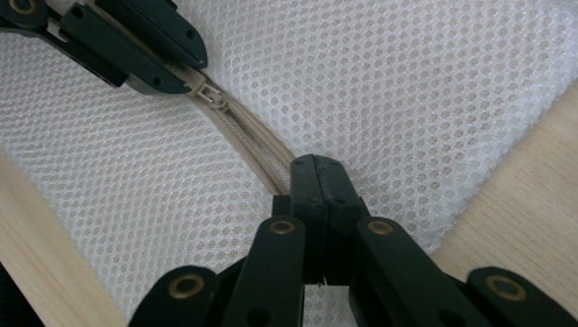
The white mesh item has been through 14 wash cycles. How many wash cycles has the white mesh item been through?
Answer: The white mesh item has been through 14 wash cycles.
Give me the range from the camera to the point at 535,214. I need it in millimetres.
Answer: 100
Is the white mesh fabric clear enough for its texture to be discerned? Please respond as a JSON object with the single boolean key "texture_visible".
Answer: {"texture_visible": true}
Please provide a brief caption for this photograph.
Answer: Two grippers at a mesh item's zipper
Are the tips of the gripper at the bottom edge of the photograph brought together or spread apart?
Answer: Brought together
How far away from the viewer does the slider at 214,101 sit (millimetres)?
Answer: 124
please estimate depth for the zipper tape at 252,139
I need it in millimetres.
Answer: 121
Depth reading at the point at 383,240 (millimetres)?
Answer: 61
